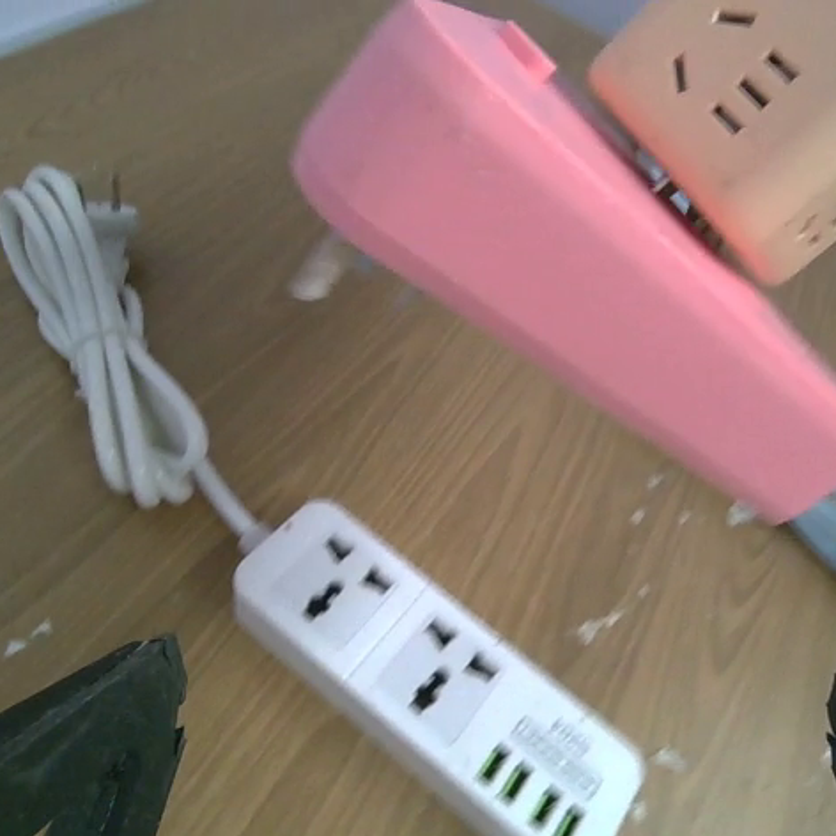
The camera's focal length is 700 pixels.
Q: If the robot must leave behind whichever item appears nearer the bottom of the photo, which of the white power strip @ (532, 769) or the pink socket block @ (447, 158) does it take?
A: The pink socket block.
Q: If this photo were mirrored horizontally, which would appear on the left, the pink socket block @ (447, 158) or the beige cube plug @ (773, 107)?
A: The beige cube plug.
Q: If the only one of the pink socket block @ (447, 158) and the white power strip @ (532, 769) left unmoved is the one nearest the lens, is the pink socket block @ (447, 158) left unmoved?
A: Yes.
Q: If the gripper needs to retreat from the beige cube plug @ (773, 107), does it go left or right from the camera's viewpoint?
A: Left.
